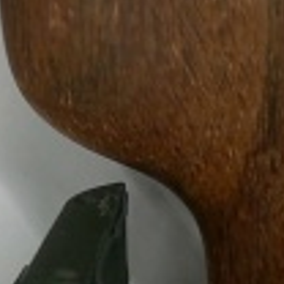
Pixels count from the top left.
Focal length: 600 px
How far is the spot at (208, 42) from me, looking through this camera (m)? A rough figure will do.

0.08

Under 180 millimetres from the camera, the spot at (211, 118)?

Yep

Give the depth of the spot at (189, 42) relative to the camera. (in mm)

79

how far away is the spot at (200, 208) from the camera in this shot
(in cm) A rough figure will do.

8

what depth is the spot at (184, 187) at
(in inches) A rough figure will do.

3

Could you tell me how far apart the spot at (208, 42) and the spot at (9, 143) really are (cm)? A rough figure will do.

6

